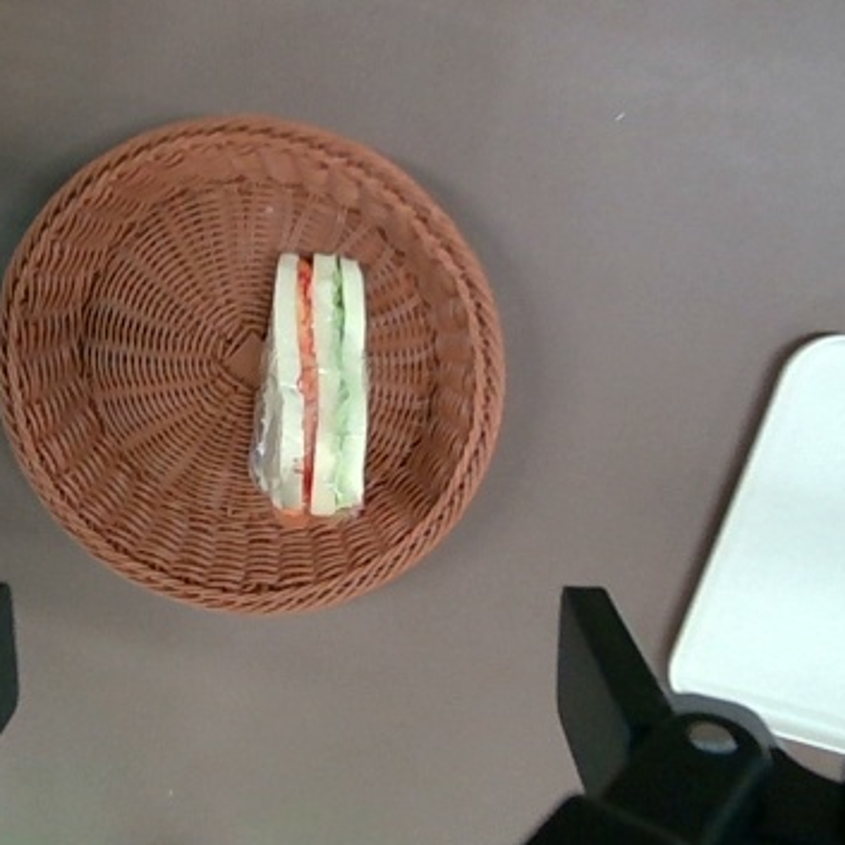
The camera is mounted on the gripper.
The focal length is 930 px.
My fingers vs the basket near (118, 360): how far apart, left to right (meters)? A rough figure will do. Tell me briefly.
0.14 m left or so.
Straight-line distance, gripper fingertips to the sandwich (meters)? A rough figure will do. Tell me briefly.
The sandwich is 0.33 m away.
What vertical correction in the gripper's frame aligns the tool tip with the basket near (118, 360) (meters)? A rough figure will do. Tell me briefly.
The gripper should go 0.05 m down.
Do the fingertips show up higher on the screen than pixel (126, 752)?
Yes.
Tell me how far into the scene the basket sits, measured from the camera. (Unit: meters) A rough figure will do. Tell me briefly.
Estimated at 0.57 m.
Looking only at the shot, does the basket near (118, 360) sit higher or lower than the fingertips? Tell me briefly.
The basket near (118, 360) is higher in the shot.
